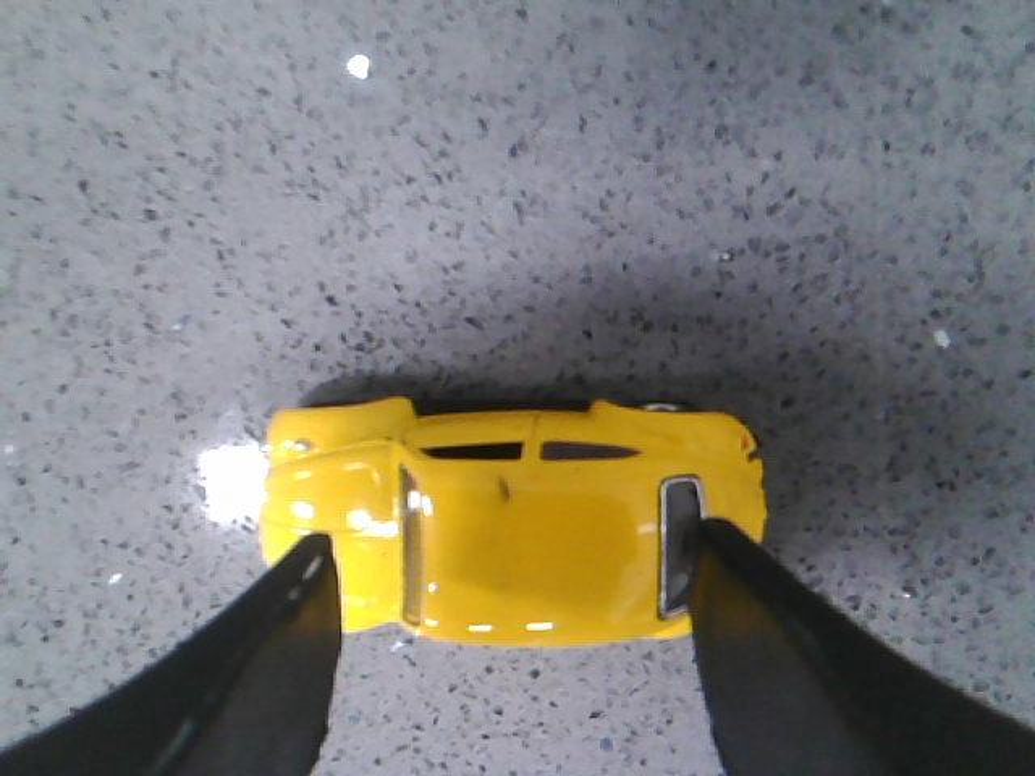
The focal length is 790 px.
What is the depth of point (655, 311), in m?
0.174
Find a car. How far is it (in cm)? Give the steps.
Pixel: (490, 526)
Endpoints: (261, 518), (764, 526)
Size in the image = sqrt((764 - 261)^2 + (526 - 518)^2) = 503 px
Physical size ≈ 10.0 cm
Distance from the camera = focal length * physical size / size in the image = 790 * 10.0 / 503 = 15.7 cm
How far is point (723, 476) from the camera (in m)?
0.154
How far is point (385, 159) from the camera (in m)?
0.174
